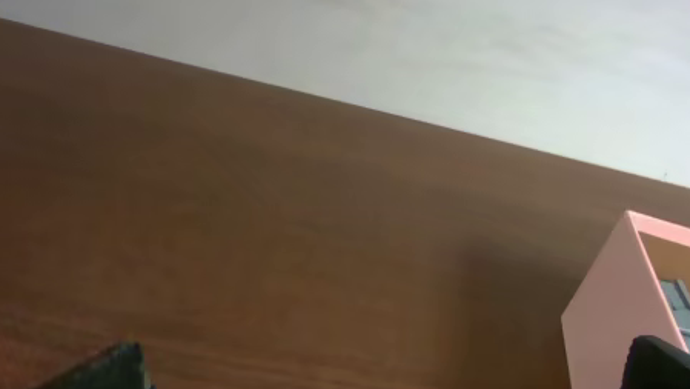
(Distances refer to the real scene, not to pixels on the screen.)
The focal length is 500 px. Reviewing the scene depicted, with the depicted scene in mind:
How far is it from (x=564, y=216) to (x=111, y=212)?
1.331 ft

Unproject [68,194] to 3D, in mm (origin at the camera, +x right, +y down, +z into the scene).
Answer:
(-203, 0, 387)

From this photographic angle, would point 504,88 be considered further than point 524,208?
Yes

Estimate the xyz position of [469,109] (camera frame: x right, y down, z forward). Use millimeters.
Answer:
(154, -104, 601)

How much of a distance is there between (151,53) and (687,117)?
0.656 m

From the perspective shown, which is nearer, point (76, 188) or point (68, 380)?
point (68, 380)

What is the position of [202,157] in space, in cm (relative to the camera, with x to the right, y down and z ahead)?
(-12.7, -3.3, 46.1)

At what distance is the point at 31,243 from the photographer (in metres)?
0.341

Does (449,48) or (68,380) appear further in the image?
(449,48)

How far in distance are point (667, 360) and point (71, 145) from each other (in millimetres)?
466

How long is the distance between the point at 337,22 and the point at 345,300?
0.356 metres

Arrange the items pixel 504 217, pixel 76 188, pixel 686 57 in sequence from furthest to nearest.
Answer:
pixel 686 57 > pixel 504 217 > pixel 76 188

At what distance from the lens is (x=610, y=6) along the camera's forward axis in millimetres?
519

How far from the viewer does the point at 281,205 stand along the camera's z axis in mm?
421

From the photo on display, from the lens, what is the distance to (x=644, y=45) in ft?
1.743

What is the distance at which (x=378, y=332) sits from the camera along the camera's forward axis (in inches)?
12.79

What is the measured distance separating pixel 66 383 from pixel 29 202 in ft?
1.137

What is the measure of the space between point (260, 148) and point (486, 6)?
0.293 metres

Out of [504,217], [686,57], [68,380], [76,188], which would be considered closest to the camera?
[68,380]

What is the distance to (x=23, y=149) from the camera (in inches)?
16.76

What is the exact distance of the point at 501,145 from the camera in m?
0.602

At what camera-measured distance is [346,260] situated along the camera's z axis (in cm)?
37.7

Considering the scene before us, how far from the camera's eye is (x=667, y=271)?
313 millimetres
